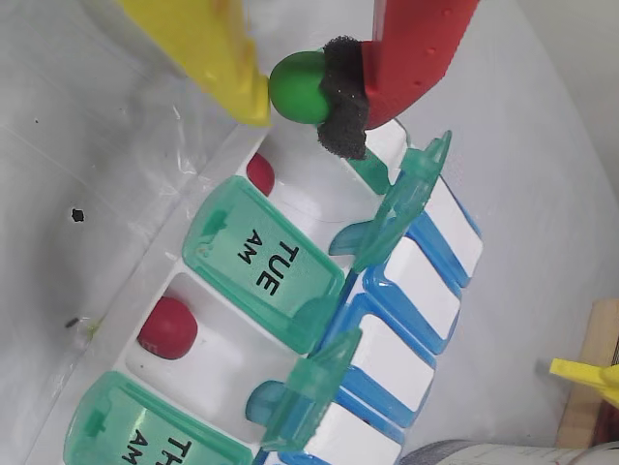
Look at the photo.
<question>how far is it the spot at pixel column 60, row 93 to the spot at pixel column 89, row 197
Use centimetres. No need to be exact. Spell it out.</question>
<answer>six centimetres</answer>
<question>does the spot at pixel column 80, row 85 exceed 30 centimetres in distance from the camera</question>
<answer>no</answer>
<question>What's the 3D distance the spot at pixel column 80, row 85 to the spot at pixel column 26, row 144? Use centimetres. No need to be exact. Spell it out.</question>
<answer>four centimetres</answer>
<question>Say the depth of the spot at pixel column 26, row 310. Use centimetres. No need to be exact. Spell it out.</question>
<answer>twelve centimetres</answer>
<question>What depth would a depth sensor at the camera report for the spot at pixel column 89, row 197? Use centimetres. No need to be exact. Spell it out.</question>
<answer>thirteen centimetres</answer>
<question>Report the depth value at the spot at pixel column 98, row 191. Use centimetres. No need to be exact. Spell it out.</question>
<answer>thirteen centimetres</answer>
